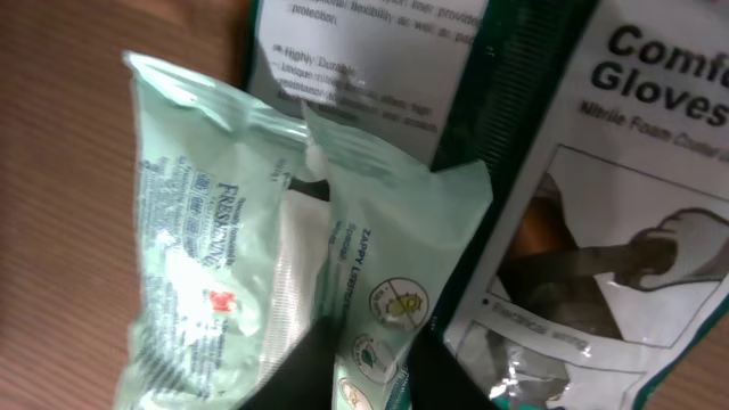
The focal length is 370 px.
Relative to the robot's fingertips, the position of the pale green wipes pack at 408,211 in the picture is higher.
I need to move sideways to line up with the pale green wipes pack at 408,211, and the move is 1 cm right.
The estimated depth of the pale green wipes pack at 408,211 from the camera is 8 cm.
